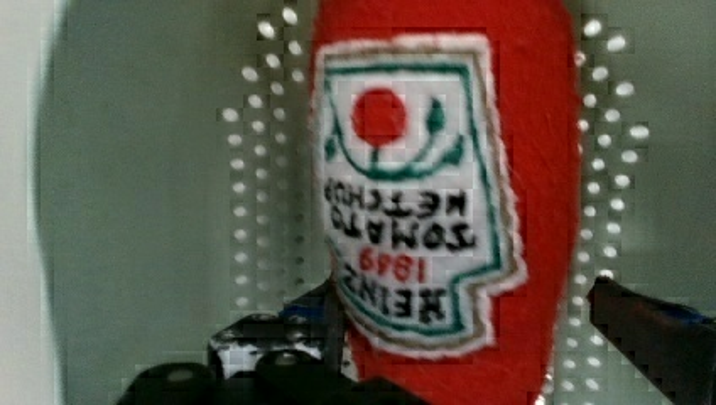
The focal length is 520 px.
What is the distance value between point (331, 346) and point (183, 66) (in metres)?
0.098

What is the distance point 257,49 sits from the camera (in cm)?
16.1

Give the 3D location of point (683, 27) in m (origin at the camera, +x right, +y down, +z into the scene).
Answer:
(0.097, -0.051, 0.158)

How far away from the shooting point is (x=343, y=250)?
136 mm

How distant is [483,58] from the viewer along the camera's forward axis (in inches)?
4.60

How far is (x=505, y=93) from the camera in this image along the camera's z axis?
11.9 centimetres

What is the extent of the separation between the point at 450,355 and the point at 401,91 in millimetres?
71

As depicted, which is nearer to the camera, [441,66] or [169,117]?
[441,66]

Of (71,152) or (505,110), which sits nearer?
(505,110)

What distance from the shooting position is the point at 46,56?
16.0 cm

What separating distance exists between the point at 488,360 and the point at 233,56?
11.6cm

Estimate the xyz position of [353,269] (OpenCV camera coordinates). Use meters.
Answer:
(-0.003, 0.019, 0.136)

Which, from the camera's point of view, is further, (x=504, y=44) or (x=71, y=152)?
(x=71, y=152)

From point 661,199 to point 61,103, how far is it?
196 mm

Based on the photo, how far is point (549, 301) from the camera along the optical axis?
0.137 m

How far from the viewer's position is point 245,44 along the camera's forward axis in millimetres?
160

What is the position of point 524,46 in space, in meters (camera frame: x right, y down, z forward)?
(0.036, -0.034, 0.118)

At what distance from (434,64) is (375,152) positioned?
0.080 ft

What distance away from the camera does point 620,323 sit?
15.0 cm

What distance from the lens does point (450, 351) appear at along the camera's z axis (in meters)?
0.138

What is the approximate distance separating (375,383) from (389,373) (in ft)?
0.197
